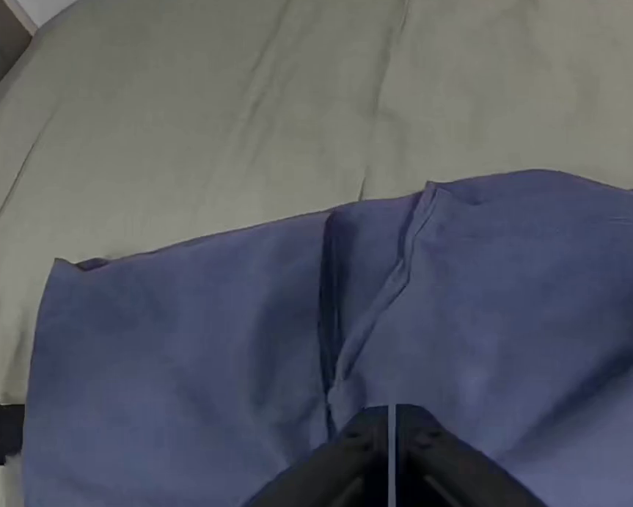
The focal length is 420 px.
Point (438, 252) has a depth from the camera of 7.8 inches.
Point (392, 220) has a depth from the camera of 8.6 inches.
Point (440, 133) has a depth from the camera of 9.6 inches.
